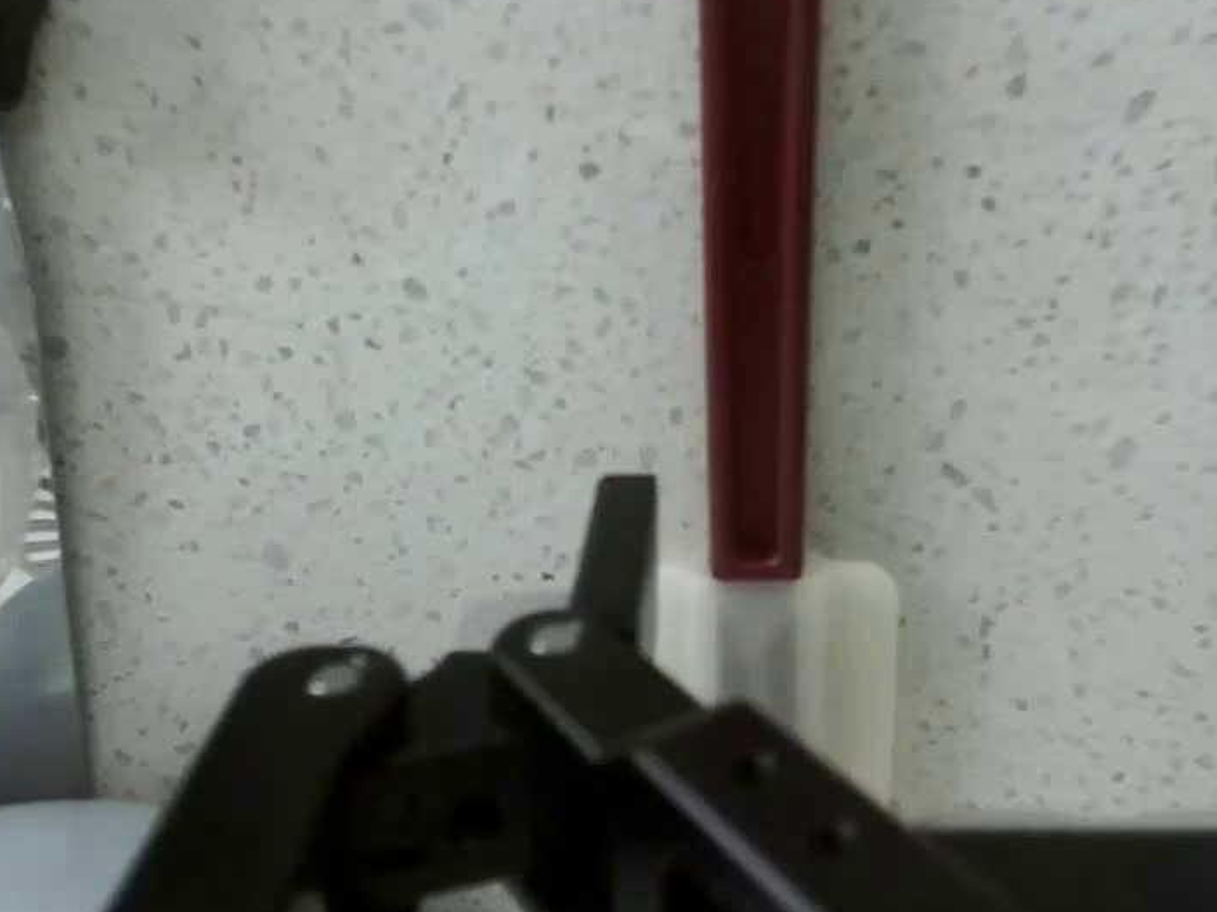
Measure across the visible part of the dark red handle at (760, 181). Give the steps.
Real size ≈ 1.6 cm
Edges: (702, 181), (812, 181)
Size in pixels = 812 − 702 = 110 px
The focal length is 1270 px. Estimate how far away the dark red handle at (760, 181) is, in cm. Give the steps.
Depth = focal length × real size ÷ size in pixels = 1270 × 1.6 ÷ 110 = 18.5 cm
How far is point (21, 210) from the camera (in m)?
0.205
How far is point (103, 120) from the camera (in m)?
0.199
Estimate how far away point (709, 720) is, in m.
0.100
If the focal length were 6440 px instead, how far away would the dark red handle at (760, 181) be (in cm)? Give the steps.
Depth = focal length × real size ÷ size in pixels = 6440 × 1.6 ÷ 110 = 93.7 cm
